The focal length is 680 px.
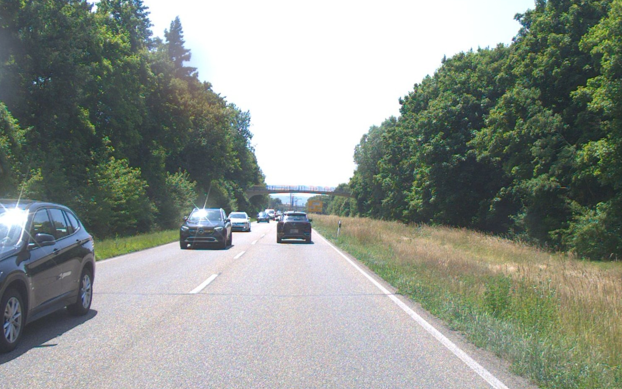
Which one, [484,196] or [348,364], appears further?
[484,196]

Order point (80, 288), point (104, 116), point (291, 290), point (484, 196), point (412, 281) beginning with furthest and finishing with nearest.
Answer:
point (484, 196), point (104, 116), point (412, 281), point (291, 290), point (80, 288)

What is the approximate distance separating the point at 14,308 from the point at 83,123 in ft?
109

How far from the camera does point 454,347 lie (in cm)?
776

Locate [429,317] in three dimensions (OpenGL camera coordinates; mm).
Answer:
(1759, -1738, -10046)

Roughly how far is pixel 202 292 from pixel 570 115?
32.0m

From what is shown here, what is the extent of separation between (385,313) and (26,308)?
5.13m

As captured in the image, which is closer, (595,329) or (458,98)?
(595,329)

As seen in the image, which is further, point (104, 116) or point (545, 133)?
point (104, 116)

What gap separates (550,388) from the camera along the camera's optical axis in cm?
599

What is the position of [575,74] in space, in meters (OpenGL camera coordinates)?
(14.93, 6.44, -38.36)

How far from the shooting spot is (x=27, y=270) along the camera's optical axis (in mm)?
7912

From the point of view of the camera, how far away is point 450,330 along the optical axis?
8917mm

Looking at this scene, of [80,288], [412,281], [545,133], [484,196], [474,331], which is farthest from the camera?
[484,196]

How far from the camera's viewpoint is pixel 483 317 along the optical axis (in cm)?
931

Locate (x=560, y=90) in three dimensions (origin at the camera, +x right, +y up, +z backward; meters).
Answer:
(15.24, 6.08, -41.63)

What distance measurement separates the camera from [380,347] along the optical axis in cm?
767

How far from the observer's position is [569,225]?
3706cm

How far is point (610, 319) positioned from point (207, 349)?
5.06 meters

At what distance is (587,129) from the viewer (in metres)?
36.7

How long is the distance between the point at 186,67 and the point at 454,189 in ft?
133

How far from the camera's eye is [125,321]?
9427 mm

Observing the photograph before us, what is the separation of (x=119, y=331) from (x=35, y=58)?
27.7 meters
